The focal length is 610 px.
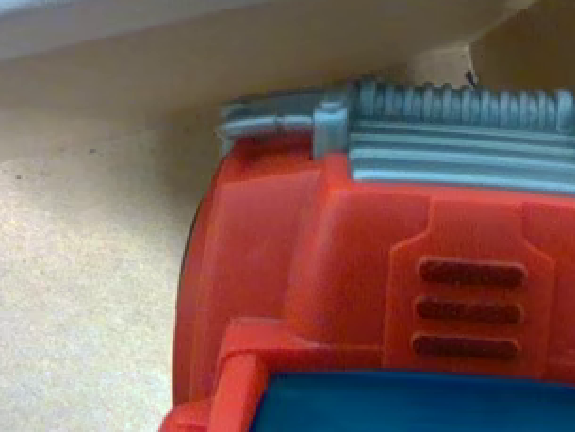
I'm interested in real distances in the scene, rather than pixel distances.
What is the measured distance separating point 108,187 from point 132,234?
0.013 metres

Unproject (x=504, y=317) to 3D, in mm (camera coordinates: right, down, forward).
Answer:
(22, 11, 60)

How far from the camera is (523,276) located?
0.195ft

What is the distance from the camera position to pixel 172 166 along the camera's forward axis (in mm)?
161

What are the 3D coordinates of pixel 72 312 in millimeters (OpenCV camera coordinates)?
(-52, 24, 165)

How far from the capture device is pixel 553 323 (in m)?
0.060

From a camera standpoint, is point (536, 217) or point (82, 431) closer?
point (536, 217)

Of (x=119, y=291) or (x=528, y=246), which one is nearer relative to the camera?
(x=528, y=246)

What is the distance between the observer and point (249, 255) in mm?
70

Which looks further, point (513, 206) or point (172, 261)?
point (172, 261)

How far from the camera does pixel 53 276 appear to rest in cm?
16.5

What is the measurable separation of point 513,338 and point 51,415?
0.460 feet

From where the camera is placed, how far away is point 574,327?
5.9 cm

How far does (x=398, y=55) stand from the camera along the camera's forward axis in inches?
5.66

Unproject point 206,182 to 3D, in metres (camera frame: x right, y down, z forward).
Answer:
(-0.019, -0.008, 0.161)

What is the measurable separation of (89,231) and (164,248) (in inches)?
0.72

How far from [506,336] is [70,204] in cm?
12.8

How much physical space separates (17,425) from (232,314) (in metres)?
0.122

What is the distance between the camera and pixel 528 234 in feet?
0.193

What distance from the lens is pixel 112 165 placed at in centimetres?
16.2
